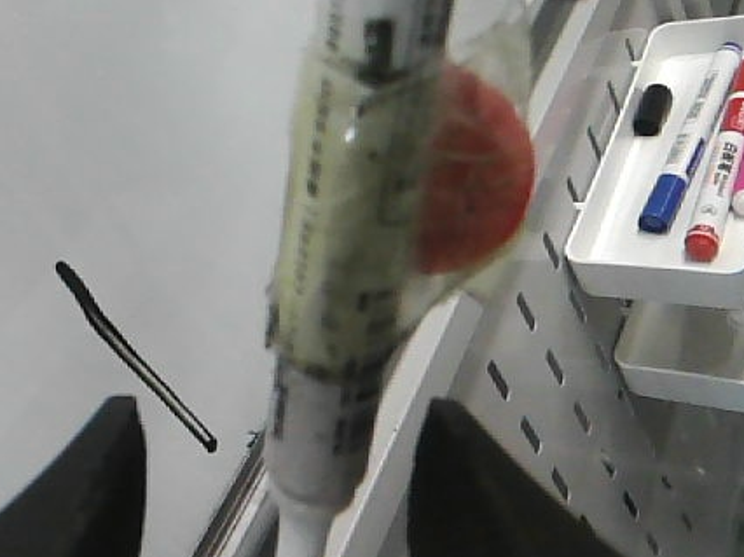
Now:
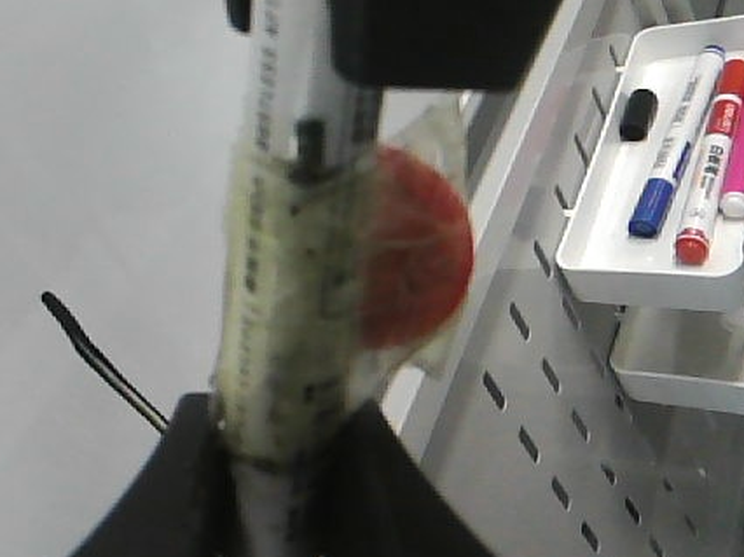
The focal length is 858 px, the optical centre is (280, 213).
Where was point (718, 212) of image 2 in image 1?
[730, 209]
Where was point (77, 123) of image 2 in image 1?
[96, 94]
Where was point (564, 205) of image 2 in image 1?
[575, 197]
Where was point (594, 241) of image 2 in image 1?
[604, 235]
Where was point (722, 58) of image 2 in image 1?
[739, 55]
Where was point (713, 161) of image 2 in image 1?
[726, 158]
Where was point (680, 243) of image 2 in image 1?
[690, 239]
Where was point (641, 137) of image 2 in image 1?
[655, 132]
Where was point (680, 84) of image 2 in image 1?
[696, 80]
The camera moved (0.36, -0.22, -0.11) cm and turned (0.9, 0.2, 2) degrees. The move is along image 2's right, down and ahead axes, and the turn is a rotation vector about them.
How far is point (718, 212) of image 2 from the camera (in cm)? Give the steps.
In image 1: (730, 209)
Lens distortion: small
With the camera's turn undone = (730, 209) rotated by (-0.9, -0.2, -2) degrees = (726, 207)
Shift in x = 726 − 718 = 8 px, too small to triangulate
Estimated depth ≈ 44.3 cm
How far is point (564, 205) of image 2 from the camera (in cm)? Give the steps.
In image 1: (575, 197)
Lens distortion: small
With the camera's turn undone = (575, 197) rotated by (-0.9, -0.2, -2) degrees = (571, 200)
Shift in x = 571 − 564 = 7 px, too small to triangulate
Estimated depth ≈ 46.6 cm
